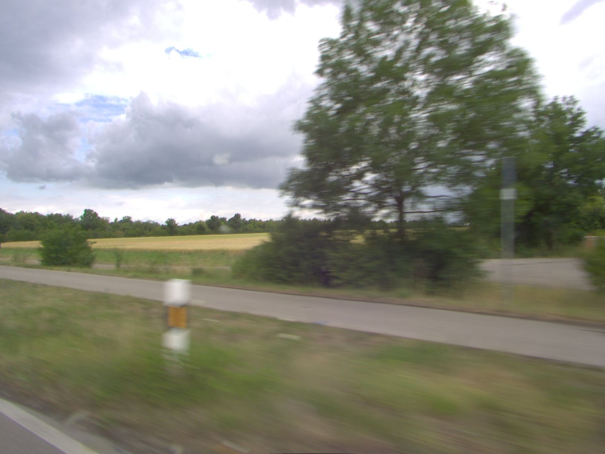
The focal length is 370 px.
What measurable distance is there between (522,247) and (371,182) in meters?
14.4

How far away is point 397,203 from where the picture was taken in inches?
451

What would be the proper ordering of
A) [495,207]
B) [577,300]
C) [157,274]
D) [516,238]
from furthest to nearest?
[516,238]
[157,274]
[495,207]
[577,300]

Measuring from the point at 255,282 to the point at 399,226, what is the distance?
4.63m

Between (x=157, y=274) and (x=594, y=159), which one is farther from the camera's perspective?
(x=594, y=159)

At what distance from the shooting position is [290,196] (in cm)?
1190

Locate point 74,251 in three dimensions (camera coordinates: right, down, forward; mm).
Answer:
(-11240, 1170, 18612)

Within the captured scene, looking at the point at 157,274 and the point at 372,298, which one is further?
the point at 157,274

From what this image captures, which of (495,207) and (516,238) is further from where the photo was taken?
(516,238)

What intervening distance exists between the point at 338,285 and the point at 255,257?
3.45 m

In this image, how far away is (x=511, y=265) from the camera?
17.8 meters

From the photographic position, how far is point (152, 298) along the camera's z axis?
869 centimetres

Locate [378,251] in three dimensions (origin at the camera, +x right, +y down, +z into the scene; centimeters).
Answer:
(209, 65, 1011)

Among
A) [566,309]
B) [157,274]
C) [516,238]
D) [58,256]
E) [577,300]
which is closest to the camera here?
[577,300]

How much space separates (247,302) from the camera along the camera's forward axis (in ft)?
27.0

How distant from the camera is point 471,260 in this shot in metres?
9.39

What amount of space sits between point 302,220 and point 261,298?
350 cm

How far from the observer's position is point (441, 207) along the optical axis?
11.2 meters

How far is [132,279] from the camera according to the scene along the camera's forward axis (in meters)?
13.0

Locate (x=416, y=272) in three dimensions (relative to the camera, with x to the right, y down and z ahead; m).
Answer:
(3.28, 1.25, 10.53)

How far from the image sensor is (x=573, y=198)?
766 inches

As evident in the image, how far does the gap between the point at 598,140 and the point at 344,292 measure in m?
17.7

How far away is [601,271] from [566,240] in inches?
892
